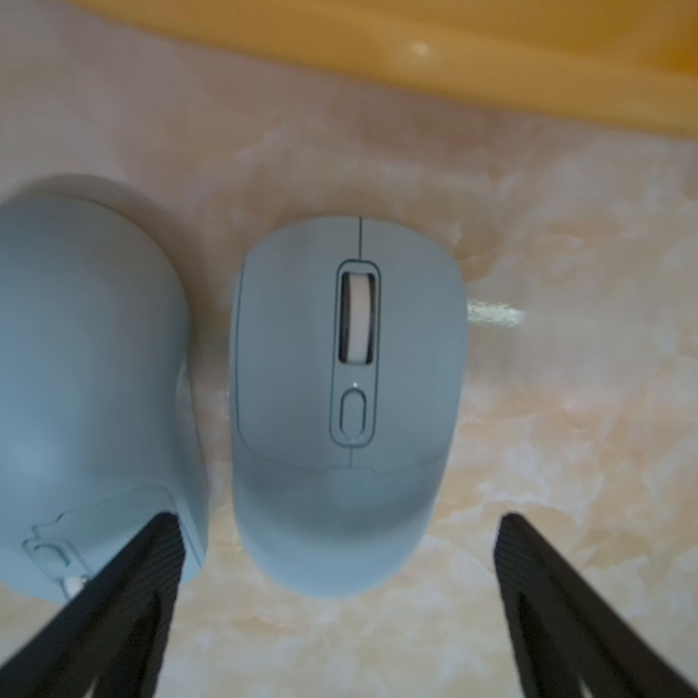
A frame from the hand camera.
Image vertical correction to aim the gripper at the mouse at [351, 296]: up
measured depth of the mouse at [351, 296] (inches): 3.6
